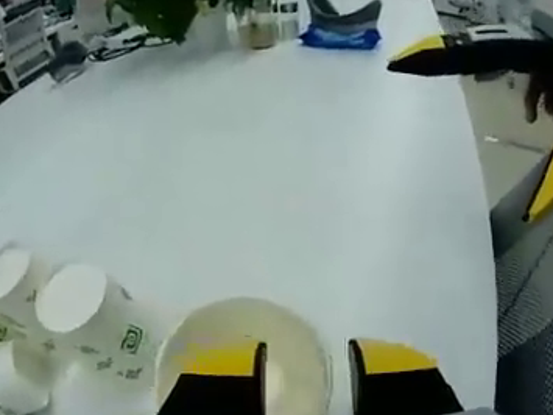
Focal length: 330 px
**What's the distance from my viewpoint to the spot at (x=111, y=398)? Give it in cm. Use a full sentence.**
The spot at (x=111, y=398) has a depth from the camera of 18.7cm.

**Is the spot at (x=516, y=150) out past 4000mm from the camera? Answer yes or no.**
No.

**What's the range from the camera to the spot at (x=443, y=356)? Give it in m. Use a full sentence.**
From the lens, the spot at (x=443, y=356) is about 0.192m away.

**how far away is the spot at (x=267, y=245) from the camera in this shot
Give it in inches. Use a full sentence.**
The distance from the camera to the spot at (x=267, y=245) is 11.1in.

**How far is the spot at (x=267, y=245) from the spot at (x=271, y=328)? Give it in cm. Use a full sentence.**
The distance of the spot at (x=267, y=245) from the spot at (x=271, y=328) is about 14.6cm.

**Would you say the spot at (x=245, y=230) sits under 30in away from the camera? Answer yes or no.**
Yes.

